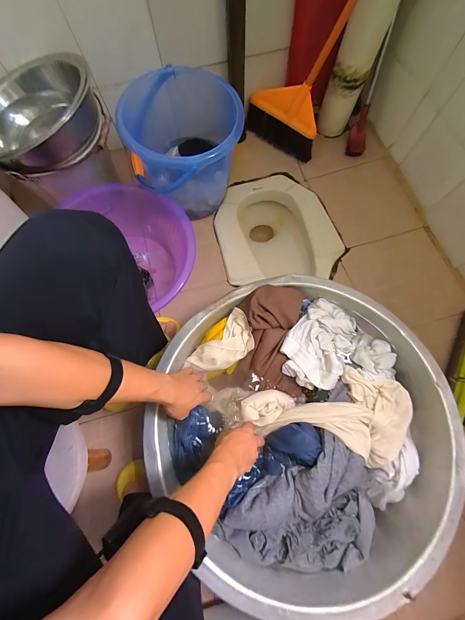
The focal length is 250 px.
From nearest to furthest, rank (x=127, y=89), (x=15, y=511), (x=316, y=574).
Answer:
(x=15, y=511)
(x=316, y=574)
(x=127, y=89)

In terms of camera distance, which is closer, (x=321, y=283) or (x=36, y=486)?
(x=36, y=486)

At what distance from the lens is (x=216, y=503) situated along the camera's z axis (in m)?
0.359

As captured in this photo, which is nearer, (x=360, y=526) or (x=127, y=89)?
(x=360, y=526)

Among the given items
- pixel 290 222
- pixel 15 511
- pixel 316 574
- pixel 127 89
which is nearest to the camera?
pixel 15 511

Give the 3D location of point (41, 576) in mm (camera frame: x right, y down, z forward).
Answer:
(-242, 337, 322)

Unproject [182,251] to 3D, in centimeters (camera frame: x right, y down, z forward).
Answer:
(-16.0, -18.8, 81.6)

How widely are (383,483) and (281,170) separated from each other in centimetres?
99.4

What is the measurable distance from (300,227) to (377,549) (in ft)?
3.028

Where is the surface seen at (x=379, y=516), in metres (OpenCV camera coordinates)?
(0.316, 0.444, 0.548)

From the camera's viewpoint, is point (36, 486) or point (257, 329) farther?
point (257, 329)

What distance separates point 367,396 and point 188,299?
0.552 m

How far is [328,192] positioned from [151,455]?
943 mm

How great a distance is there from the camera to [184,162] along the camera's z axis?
612 millimetres

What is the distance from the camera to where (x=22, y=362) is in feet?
0.890

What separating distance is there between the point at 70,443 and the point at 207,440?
26.4cm

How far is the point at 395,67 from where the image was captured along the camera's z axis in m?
0.750

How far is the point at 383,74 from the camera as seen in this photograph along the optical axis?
78.3 centimetres

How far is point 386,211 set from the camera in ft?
2.791

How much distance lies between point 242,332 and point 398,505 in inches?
19.42

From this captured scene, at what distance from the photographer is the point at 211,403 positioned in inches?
23.91

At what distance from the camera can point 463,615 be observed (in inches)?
20.99

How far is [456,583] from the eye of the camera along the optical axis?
0.567 meters
